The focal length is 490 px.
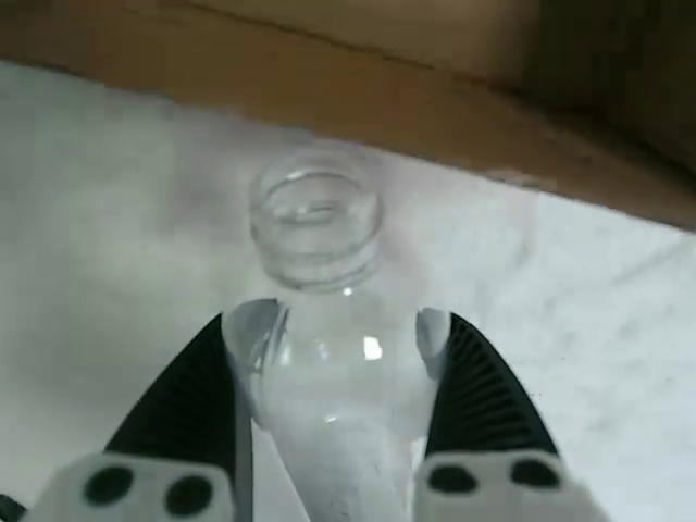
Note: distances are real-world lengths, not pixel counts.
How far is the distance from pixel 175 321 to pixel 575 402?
137 millimetres

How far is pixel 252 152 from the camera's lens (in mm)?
129

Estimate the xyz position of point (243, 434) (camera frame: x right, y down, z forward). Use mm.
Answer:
(-22, 34, 96)

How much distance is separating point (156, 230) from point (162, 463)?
81 mm

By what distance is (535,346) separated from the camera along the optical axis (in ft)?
0.517

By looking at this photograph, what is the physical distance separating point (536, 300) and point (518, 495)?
0.282ft

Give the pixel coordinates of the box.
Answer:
(325, 98)

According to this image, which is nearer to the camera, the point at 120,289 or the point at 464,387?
the point at 464,387

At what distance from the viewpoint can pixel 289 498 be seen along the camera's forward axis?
0.197 metres

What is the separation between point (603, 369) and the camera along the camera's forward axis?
0.161m

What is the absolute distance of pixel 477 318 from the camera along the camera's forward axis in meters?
0.153

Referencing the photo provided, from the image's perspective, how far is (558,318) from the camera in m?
0.152

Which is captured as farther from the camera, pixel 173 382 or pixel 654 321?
pixel 654 321

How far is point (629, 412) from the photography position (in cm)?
17.0

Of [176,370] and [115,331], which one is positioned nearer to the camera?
[176,370]

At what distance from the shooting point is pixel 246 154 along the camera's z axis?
130mm

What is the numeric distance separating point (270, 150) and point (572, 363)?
0.383 ft

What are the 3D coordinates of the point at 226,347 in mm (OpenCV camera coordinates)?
(-29, 20, 112)
